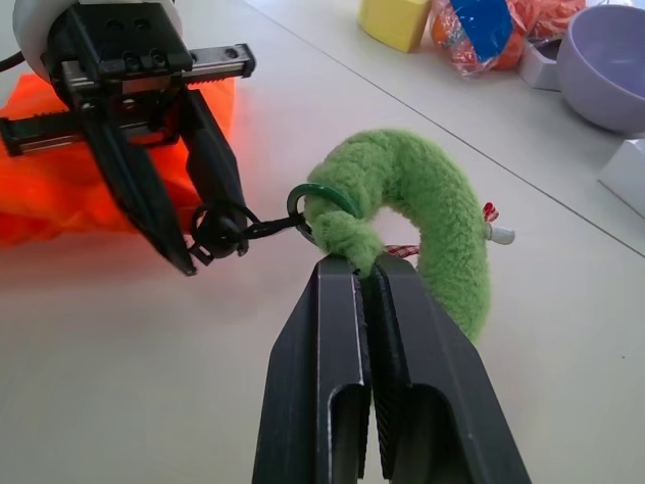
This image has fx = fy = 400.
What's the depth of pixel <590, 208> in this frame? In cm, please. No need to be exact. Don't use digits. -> Twenty-seven centimetres.
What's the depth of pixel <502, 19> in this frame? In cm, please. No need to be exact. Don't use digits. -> Thirty-eight centimetres.
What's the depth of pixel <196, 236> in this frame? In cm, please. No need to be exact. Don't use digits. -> Fifteen centimetres.
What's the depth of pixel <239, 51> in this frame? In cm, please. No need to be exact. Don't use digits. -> Eighteen centimetres.
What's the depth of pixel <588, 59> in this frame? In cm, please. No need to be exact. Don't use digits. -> Thirty-eight centimetres.
